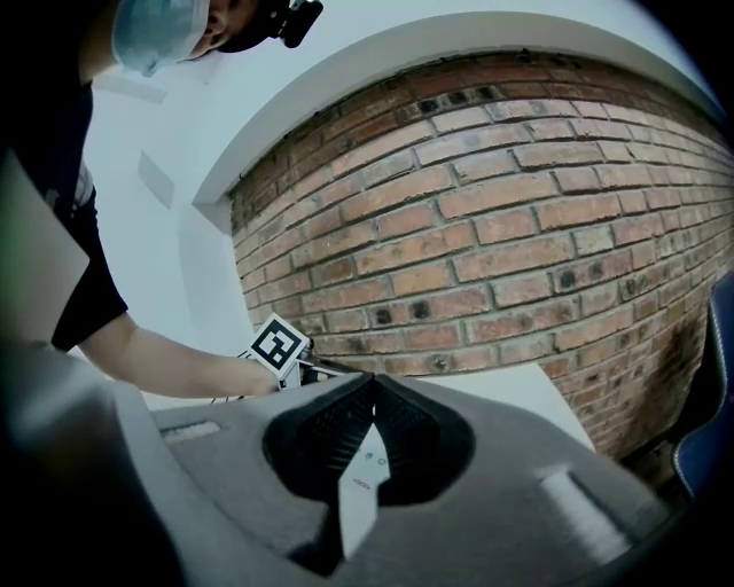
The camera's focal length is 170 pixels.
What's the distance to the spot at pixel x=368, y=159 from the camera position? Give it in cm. 32.4 centimeters
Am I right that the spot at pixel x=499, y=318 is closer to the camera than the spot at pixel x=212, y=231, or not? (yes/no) yes
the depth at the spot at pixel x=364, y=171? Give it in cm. 33.2 centimeters
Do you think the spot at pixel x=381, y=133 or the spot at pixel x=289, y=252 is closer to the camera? the spot at pixel x=381, y=133
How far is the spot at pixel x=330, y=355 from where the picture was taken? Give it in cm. 43.4 centimeters
